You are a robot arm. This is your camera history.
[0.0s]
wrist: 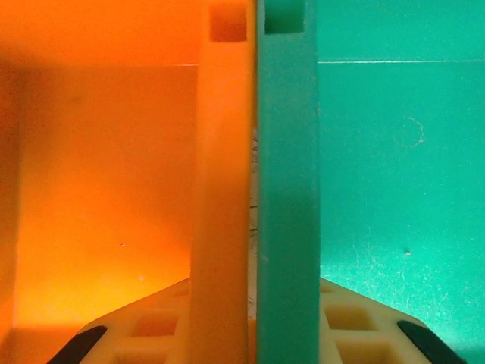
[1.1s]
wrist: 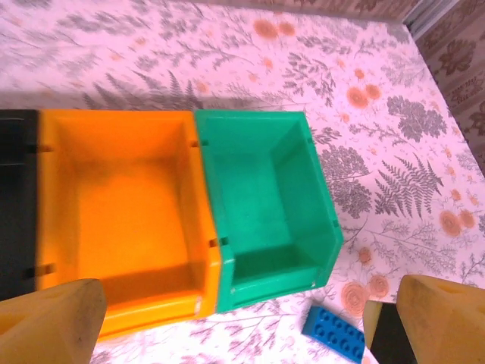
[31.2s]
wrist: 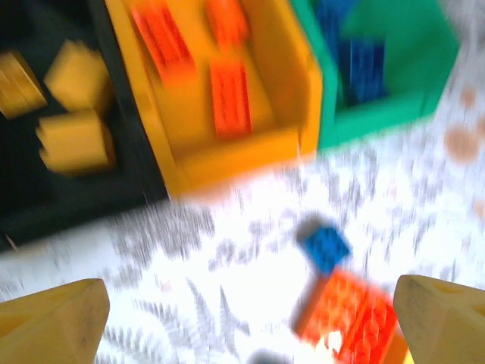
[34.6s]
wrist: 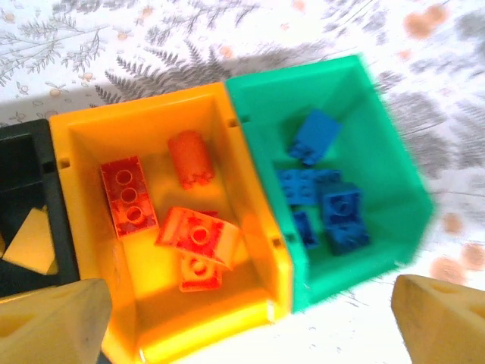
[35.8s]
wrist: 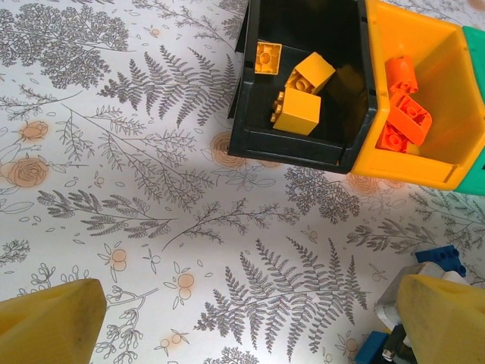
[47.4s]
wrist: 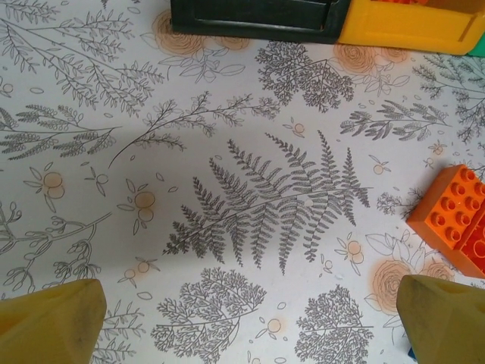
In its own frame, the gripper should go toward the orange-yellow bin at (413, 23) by 12.4 cm right and 8.4 cm up.
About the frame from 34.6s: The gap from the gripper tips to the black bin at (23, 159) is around 20.4 cm.
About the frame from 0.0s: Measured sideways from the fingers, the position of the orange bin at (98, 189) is 6.3 cm left.
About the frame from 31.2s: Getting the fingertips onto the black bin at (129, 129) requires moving 7.1 cm left, 2.4 cm up and 10.1 cm forward.
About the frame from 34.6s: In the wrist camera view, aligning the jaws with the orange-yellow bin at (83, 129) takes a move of 11.2 cm left and 1.7 cm up.
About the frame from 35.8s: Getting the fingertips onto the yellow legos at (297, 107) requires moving 4.9 cm right, 1.2 cm up and 22.3 cm forward.
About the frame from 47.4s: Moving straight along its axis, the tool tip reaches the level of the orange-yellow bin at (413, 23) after 18.0 cm.
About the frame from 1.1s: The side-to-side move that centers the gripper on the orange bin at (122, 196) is 12.6 cm left.
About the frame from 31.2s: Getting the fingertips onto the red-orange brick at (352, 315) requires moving 8.3 cm right, 12.4 cm down and 9.4 cm forward.
